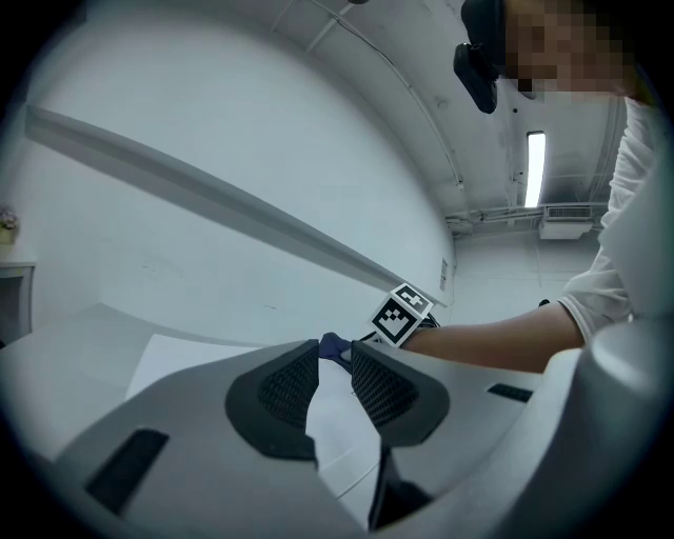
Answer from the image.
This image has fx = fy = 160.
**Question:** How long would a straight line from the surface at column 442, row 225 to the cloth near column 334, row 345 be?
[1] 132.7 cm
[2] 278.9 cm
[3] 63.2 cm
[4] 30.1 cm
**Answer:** [2] 278.9 cm

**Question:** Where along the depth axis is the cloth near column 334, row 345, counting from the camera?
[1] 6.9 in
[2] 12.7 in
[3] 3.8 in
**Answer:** [2] 12.7 in

